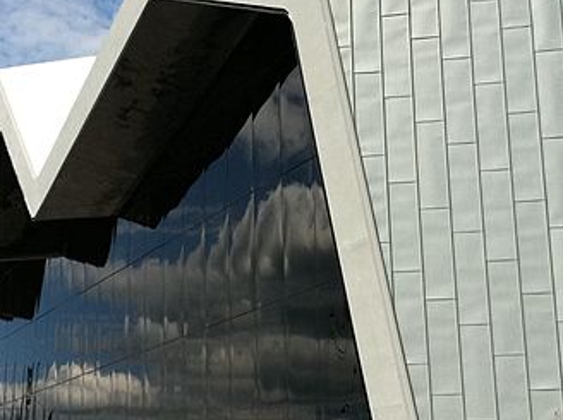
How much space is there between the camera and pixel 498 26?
59.9ft

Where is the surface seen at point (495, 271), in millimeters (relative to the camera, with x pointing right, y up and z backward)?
(3164, -907, -17516)

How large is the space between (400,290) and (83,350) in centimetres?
1824

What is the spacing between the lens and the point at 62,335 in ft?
118

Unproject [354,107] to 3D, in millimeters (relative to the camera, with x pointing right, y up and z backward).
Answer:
(1151, 1636, -18312)

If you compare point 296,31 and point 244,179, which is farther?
point 244,179

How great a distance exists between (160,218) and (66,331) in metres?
8.65

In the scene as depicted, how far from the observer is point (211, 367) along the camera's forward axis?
2537cm

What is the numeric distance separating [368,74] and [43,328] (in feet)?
73.5

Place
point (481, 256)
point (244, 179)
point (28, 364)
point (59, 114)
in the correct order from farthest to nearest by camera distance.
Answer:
point (28, 364), point (59, 114), point (244, 179), point (481, 256)

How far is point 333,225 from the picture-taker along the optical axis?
1856 cm

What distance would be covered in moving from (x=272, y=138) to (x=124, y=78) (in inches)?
162

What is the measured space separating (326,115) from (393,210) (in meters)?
1.95

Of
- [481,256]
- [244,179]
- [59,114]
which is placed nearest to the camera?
[481,256]

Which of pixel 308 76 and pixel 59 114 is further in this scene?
pixel 59 114

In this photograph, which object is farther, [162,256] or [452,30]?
[162,256]

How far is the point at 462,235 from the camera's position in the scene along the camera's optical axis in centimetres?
1767

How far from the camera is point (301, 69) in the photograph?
19.5 m

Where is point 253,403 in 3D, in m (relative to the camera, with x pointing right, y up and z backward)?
(-0.58, -3.88, -23.40)

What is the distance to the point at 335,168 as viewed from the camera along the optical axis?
18430mm

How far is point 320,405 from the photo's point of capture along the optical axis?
20.8 metres

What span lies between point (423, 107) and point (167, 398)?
12.2 meters

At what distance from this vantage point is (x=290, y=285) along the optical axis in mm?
22026
